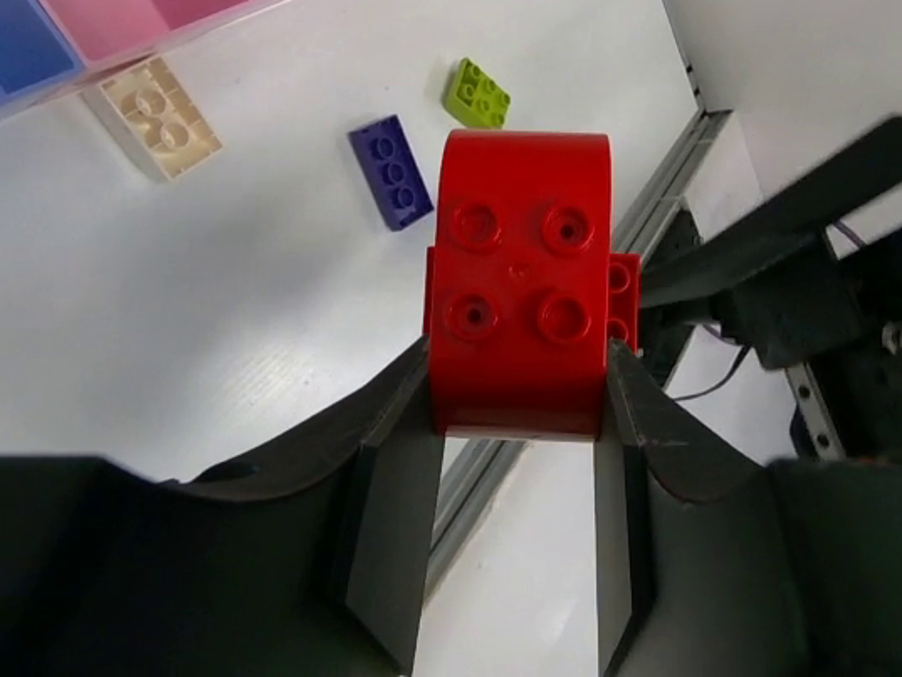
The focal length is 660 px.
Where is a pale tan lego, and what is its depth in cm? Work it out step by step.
Position in the image: (143, 106)
Opposite edges: (120, 143), (187, 95)
Size in pixels = √((187 - 120)² + (143 - 95)²) = 82 px
Actual size ≈ 3.5 cm
Depth = focal length × actual size / size in pixels = 660 × 3.5 / 82 = 28.2 cm
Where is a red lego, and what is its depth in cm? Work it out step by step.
Position in the image: (521, 272)
Opposite edges: (527, 437), (537, 135)
Size in pixels = √((537 - 527)² + (437 - 135)²) = 302 px
Actual size ≈ 5.8 cm
Depth = focal length × actual size / size in pixels = 660 × 5.8 / 302 = 12.7 cm
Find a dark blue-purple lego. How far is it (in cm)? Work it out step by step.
Position in the image: (382, 148)
Opposite edges: (372, 125), (411, 222)
Size in pixels = √((411 - 372)² + (222 - 125)²) = 105 px
Actual size ≈ 6.2 cm
Depth = focal length × actual size / size in pixels = 660 × 6.2 / 105 = 39.0 cm
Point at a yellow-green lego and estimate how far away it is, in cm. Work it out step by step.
Position in the image: (476, 101)
Opposite edges: (457, 120), (492, 81)
Size in pixels = √((492 - 457)² + (120 - 81)²) = 52 px
Actual size ≈ 3.5 cm
Depth = focal length × actual size / size in pixels = 660 × 3.5 / 52 = 44.4 cm
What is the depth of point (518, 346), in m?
0.12
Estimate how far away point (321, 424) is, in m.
0.09
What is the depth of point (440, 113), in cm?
44.1
